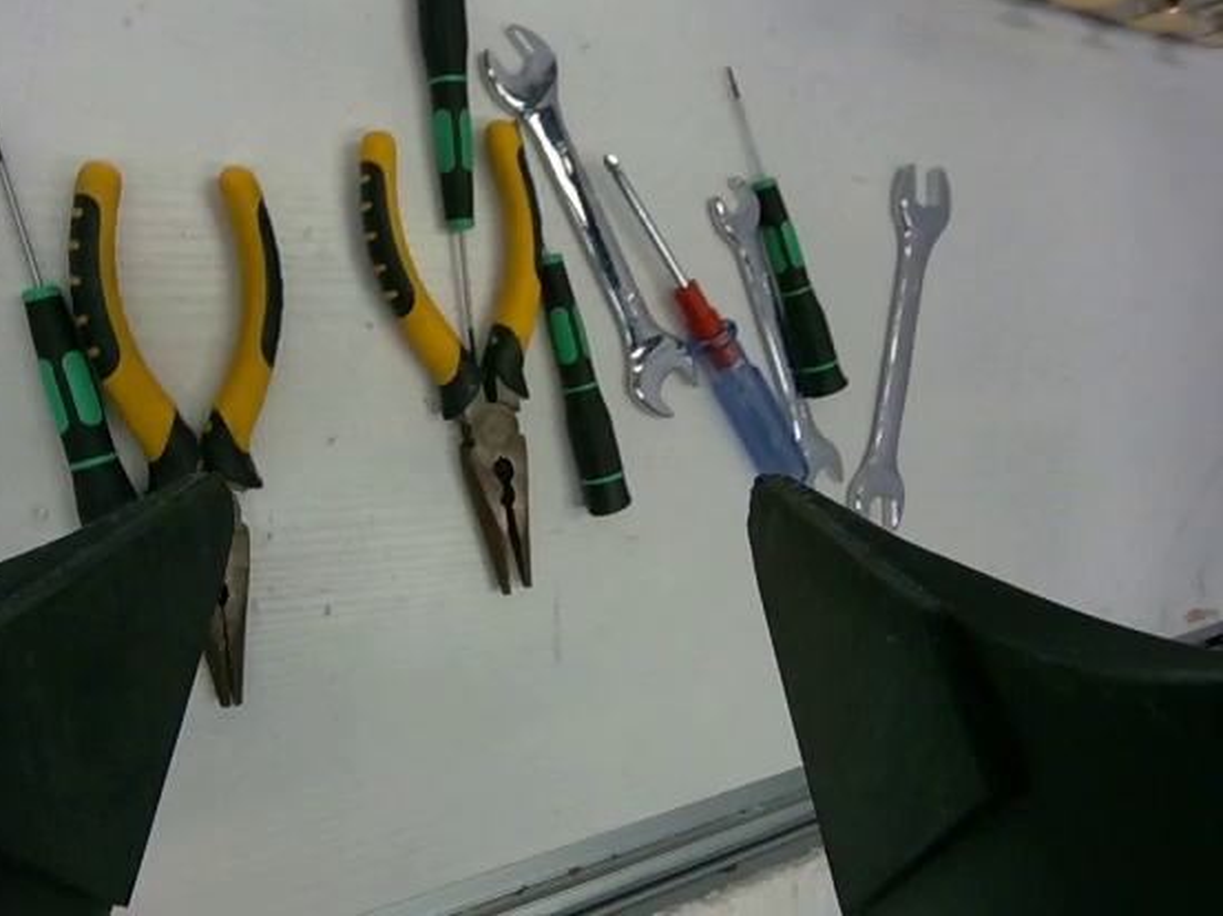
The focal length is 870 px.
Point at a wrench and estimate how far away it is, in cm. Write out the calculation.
Position in the image: (655, 352)
Opposite edges: (520, 67), (664, 378)
Span in pixels = √((664 − 520)² + (378 − 67)²) = 343 px
Actual span ≈ 12.7 cm
Depth = focal length × actual span / span in pixels = 870 × 12.7 / 343 = 32.2 cm
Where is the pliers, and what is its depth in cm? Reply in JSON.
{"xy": [173, 452], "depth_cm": 24.2}
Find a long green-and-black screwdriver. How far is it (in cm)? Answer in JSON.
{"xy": [105, 490], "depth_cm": 23.3}
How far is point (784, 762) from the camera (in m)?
0.377
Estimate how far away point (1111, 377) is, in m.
0.501
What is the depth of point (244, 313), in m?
0.255
